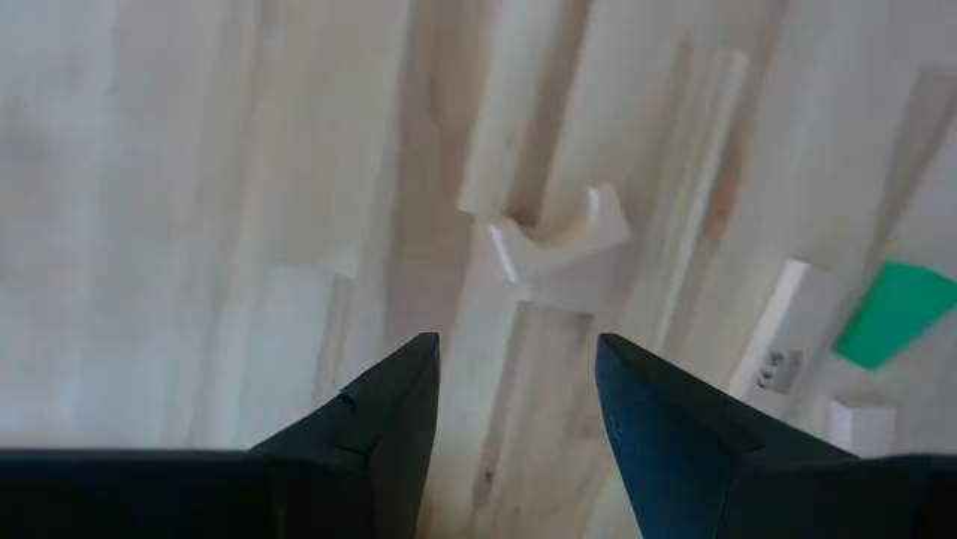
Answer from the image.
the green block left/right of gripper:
right
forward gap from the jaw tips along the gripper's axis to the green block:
155 mm
